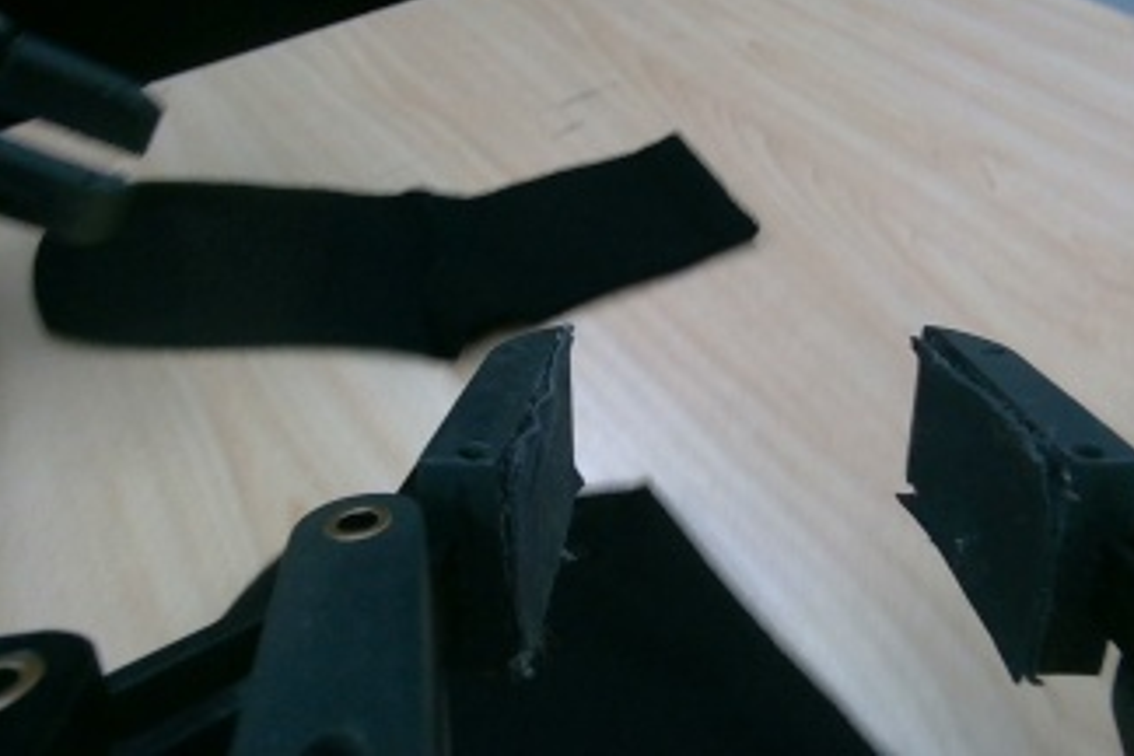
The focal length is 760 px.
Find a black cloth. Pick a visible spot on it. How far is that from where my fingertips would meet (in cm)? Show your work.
Where the fingertips would meet: pixel (741, 379), depth ~ 11.2 cm
Black cloth: pixel (236, 264), depth ~ 28.9 cm
Ahead = object depth - fingertip depth = 28.9 - 11.2 = 17.7 cm
Right of the fingertips ~ -17.9 cm
Down from the fingertips ~ -3.4 cm
Straight-line distance = sqrt(ahead**2 + right**2 + down**2) = sqrt(17.7**2 + (-17.9)**2 + (-3.4)**2) = 25.4 cm
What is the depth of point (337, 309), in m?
0.27
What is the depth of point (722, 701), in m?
0.18
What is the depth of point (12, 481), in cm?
22.7
